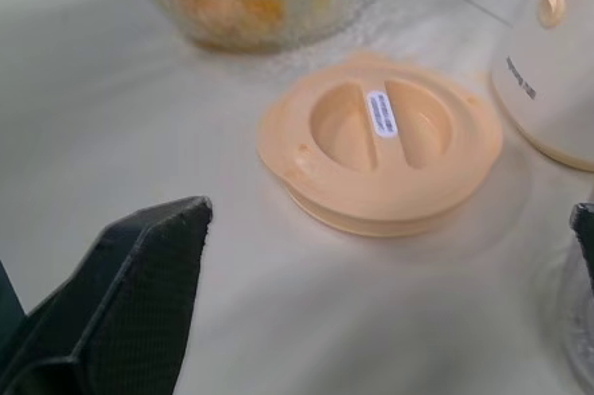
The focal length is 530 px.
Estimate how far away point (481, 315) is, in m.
0.254
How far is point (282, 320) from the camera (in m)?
0.249
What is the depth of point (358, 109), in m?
0.324
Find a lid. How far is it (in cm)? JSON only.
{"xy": [378, 144], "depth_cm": 29.4}
